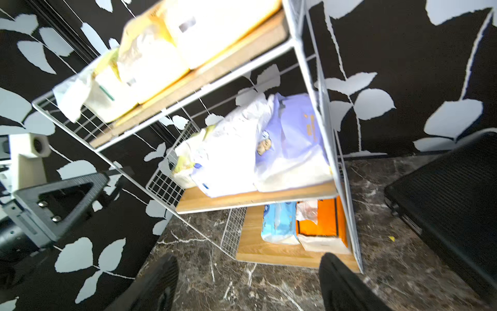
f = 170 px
> In this photo, with respect to the light blue pack at (279, 224), does the large flat black case at (452, 194) appear left or right?
Right
> relative to the orange box at (320, 224), is the large flat black case at (452, 194) left or right in the picture?
Right
> In the direction the gripper is pointing, would moving 10 cm take the fingertips beyond the light blue pack at (279, 224)? (Y/N)
N
> After a forward step of 46 cm, would the gripper's fingertips sit beyond the orange box at (320, 224)? (Y/N)
Y
